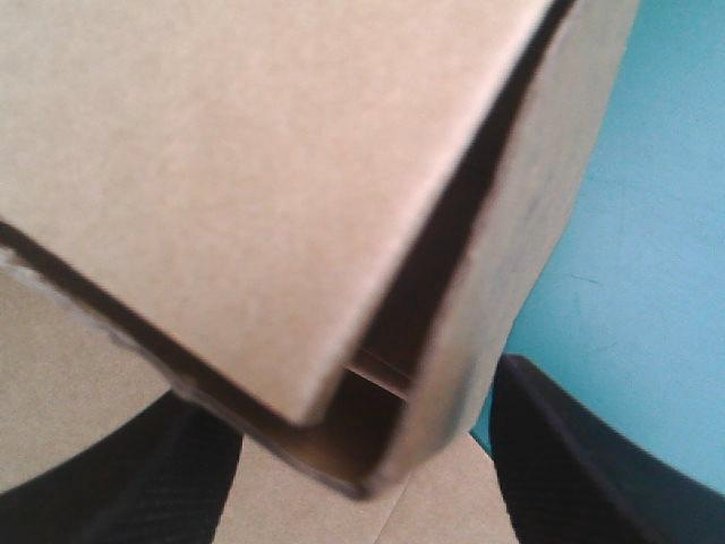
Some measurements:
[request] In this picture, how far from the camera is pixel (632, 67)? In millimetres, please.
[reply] Roughly 243mm from the viewpoint.
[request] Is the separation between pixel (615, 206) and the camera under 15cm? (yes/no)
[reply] No
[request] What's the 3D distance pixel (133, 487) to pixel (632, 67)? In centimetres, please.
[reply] They're about 25.0cm apart.
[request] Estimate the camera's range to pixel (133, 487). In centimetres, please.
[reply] Around 7.0cm.
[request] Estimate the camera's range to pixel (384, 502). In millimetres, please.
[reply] 244mm.
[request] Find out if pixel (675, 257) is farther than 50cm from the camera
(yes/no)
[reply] No
